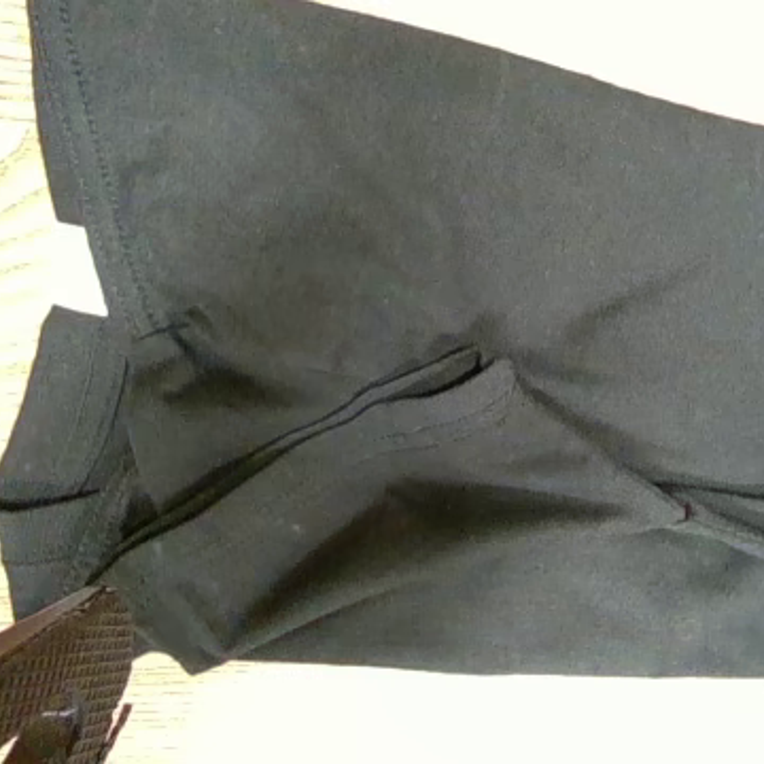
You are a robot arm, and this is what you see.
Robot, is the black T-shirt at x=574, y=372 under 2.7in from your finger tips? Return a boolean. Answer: false
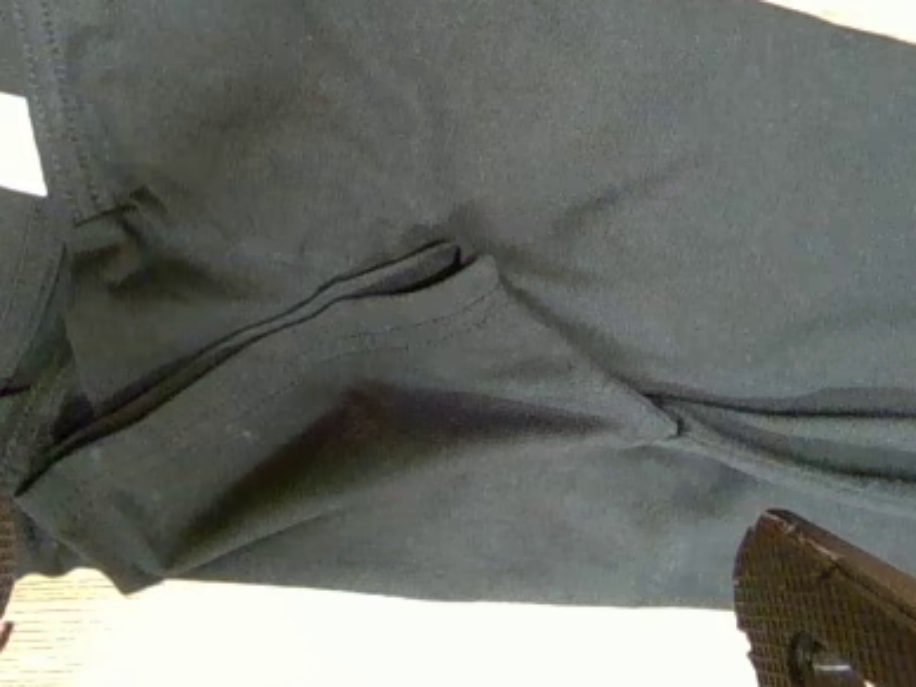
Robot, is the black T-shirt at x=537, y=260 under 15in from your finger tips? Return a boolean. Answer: true
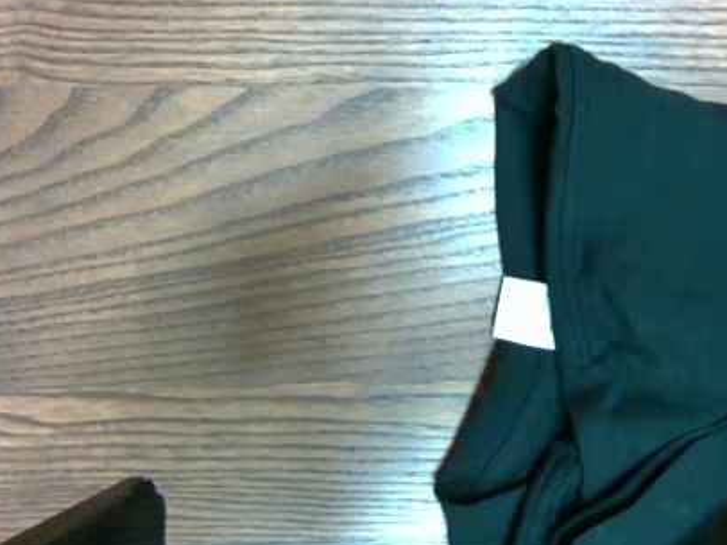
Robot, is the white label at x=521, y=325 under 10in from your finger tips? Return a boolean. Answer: true
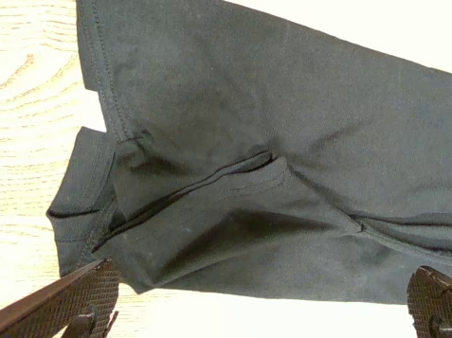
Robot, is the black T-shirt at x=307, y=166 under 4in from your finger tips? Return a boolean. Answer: false
